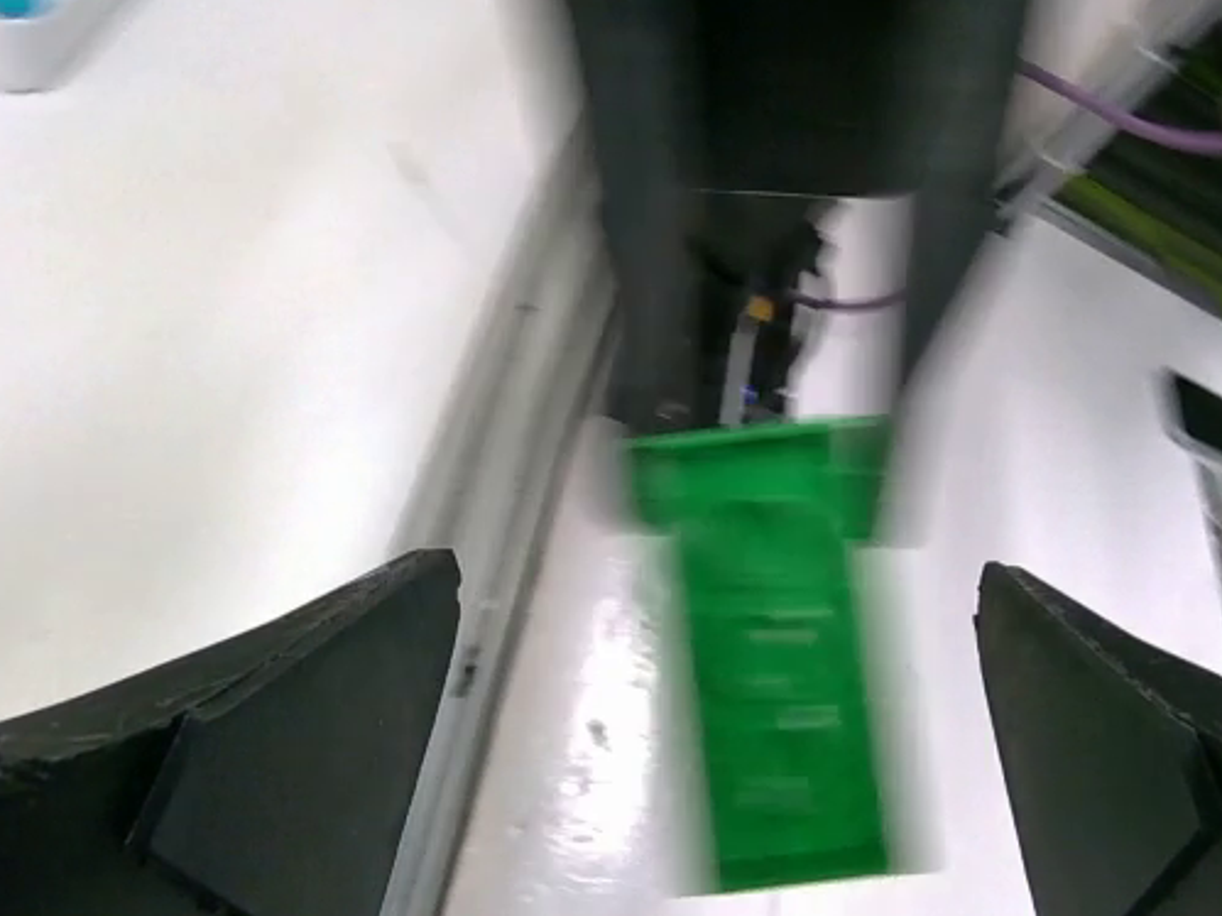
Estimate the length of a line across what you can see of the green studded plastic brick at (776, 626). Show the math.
Real span: about 6.3 cm
Edge pixels: (756, 426), (802, 882)
Span in the image = sqrt((802 - 756)^2 + (882 - 426)^2) = 458 px
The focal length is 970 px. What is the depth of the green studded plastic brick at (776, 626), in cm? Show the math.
Depth = focal length * real span / span in the image = 970 * 6.3 / 458 = 13.3 cm
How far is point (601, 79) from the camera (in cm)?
12.8
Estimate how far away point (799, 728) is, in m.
0.133
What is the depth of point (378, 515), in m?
0.446
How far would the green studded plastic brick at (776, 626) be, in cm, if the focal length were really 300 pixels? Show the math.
Depth = focal length * real span / span in the image = 300 * 6.3 / 458 = 4.1 cm
